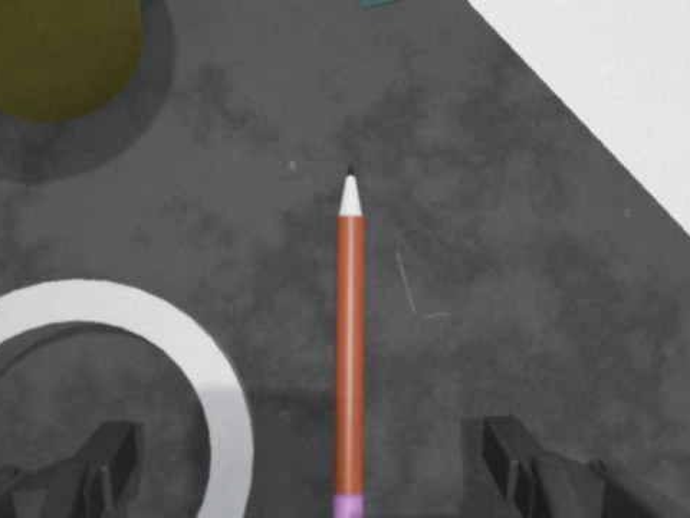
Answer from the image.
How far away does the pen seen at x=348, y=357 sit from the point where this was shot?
7.2 in

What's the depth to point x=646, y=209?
8.5 in

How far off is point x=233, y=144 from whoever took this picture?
7.7 in

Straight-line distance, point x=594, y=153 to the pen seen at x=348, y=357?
4.7 in

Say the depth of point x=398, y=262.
7.8 in

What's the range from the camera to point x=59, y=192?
7.3 in

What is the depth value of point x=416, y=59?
8.3 in

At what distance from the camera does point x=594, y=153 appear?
8.5 in

